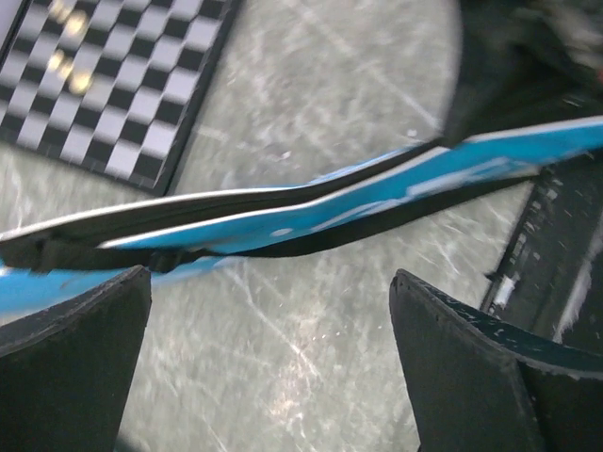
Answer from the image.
Along the viewing direction, how far away is the bag @ [285, 212]? Round it.
27 centimeters.

Is distance camera to the surface at [74, 274] smaller than 61 centimeters? True or false?
True.

From this vantage point, how far off is the surface at [590, 186]? Round it.
42 centimeters.

What depth would a depth sensor at the camera report for the surface at [311, 287]? Round it.
45 centimeters.

the depth at the surface at [387, 388]? Round it.
42 centimeters.

For this image, determine the depth of the surface at [442, 29]. Round it.
47 centimeters.

